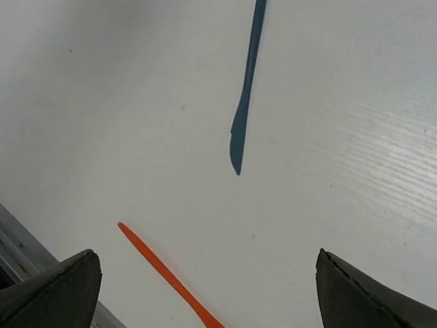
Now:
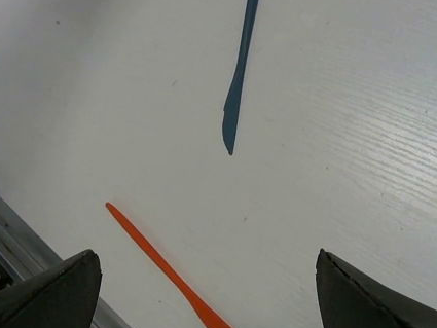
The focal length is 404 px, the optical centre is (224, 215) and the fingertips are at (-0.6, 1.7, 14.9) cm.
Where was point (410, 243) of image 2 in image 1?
[414, 257]
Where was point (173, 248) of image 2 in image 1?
[184, 266]
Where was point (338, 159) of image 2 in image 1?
[342, 178]
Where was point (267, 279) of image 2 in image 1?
[276, 295]
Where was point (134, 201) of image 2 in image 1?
[145, 220]
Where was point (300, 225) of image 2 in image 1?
[307, 242]
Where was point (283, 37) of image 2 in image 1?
[286, 62]
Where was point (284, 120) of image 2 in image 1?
[289, 141]
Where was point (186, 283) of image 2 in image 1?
[197, 300]
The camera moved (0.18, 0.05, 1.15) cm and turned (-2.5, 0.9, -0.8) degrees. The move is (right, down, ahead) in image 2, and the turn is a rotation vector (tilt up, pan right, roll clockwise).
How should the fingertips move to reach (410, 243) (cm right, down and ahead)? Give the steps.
In image 1: (414, 257)
Lens distortion: small
Without the rotation = (414, 257) rotated by (2.5, -0.9, 0.8) degrees = (405, 242)
Shift in x = 405 - 410 = -5 px, too small to triangulate
Depth ≈ 25.2 cm
Right of the camera = (x - centre x) × depth / focal length = (410 - 224) × 25.2 / 404 = 11.6 cm
Down from the camera = (y - centre y) × depth / focal length = (243 - 215) × 25.2 / 404 = 1.7 cm
Offset = (right, down, depth) - fingertips = (11.6, 1.7, 25.2) - (-0.6, 1.7, 14.9) = (12.2, 0.0, 10.3) cm
Between the fingers? no
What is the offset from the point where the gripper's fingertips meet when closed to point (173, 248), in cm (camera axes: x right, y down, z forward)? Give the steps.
In image 1: (184, 266)
Lens distortion: small
Without the rotation = (184, 266) rotated by (2.5, -0.9, 0.8) degrees = (177, 248)
Shift in x = 177 - 173 = 4 px, too small to triangulate
Depth ≈ 33.9 cm
Right of the camera = (x - centre x) × depth / focal length = (173 - 224) × 33.9 / 404 = -4.3 cm
Down from the camera = (y - centre y) × depth / focal length = (248 - 215) × 33.9 / 404 = 2.8 cm
Offset = (right, down, depth) - fingertips = (-4.3, 2.8, 33.9) - (-0.6, 1.7, 14.9) = (-3.7, 1.1, 19.0) cm
Between the fingers? no
